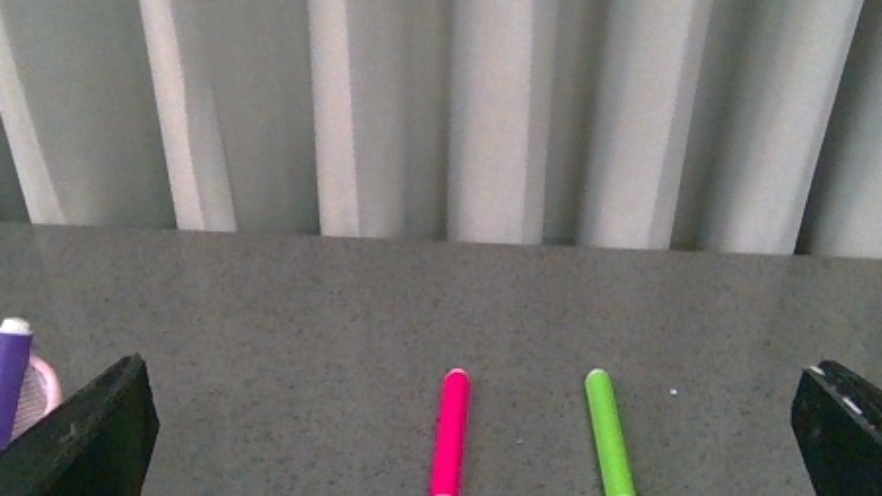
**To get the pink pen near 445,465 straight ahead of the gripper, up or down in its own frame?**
down

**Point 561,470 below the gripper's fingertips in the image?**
yes

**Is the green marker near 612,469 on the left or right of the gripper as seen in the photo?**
right

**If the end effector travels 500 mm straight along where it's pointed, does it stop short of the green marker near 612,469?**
no

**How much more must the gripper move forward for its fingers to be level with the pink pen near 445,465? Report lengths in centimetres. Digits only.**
21.6

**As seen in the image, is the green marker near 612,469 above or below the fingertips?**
below

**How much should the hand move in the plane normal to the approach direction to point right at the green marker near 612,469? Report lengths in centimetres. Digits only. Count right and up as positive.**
[10.6, -25.9]

